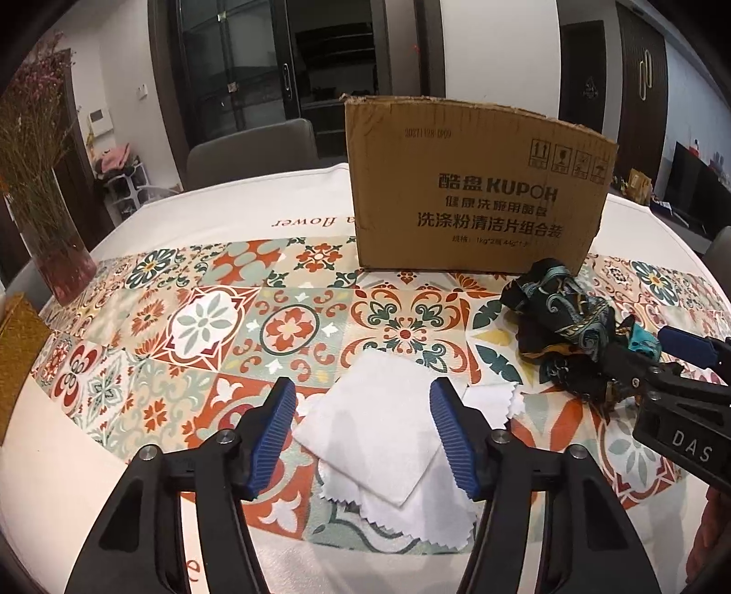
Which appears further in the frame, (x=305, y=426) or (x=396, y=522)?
(x=305, y=426)

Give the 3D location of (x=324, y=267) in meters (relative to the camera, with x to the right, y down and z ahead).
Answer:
(-0.038, -0.043, 0.278)

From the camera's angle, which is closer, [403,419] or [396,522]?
[396,522]

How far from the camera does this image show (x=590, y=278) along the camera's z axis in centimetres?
23.7

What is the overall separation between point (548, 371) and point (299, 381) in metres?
0.17

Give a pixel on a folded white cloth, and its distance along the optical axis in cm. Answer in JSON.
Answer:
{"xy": [378, 435], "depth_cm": 15.0}

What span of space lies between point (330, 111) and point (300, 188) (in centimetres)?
300.8

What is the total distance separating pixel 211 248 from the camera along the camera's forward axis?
0.34m

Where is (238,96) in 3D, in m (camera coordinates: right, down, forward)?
(-0.694, -1.197, 1.115)

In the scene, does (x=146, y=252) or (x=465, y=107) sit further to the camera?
(x=146, y=252)

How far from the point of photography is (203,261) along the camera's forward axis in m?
0.32

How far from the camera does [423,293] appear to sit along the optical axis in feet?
0.78

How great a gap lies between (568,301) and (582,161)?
12.2 centimetres

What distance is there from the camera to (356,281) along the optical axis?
10.17 inches

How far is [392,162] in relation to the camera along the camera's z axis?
0.18 m

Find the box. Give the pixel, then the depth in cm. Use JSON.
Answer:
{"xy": [474, 196], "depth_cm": 19.5}

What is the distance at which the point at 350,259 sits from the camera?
28.5 centimetres

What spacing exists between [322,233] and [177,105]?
175.8 cm

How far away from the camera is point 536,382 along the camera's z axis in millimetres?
167
